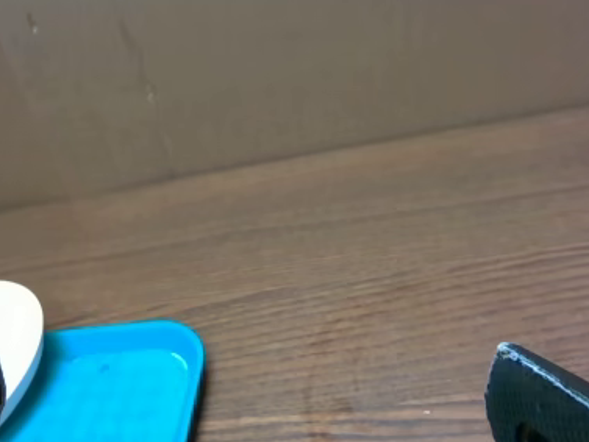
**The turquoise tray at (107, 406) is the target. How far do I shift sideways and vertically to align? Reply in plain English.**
Go 9.0 cm to the left and 20.1 cm down.

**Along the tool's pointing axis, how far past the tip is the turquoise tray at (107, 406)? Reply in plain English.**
Approximately 16.9 cm.

